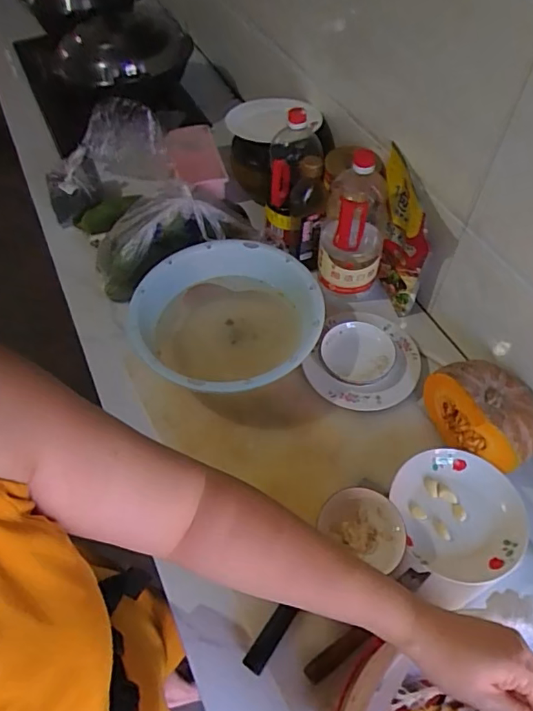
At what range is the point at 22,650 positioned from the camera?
250 millimetres

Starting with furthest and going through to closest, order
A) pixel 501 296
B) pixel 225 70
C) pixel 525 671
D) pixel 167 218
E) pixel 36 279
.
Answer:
pixel 36 279
pixel 225 70
pixel 167 218
pixel 501 296
pixel 525 671

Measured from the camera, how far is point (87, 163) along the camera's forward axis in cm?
103.1

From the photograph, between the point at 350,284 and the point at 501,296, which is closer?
the point at 501,296

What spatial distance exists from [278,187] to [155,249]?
0.836 feet

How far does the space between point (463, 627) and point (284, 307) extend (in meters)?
0.59

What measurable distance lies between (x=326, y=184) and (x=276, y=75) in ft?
1.67

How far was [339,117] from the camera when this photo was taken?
0.95m

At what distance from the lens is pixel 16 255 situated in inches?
59.77

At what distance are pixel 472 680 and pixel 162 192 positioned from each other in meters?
0.83

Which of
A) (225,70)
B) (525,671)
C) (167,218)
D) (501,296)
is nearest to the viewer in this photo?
(525,671)

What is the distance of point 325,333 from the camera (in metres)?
0.88

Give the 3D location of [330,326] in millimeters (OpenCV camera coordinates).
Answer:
(114, -53, 897)

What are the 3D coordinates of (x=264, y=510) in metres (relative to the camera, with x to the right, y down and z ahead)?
(-0.002, 0.132, 0.425)

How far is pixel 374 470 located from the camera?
77.6 centimetres

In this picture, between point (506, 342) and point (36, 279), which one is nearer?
point (506, 342)

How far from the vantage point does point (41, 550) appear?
0.28m

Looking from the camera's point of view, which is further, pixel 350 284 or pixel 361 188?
pixel 350 284

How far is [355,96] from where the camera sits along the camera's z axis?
0.91 metres

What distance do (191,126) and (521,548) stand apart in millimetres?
1020

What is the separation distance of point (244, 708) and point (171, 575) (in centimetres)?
18.1

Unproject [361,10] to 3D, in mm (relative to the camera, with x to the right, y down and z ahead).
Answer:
(197, -716, 1037)

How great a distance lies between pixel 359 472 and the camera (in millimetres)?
776
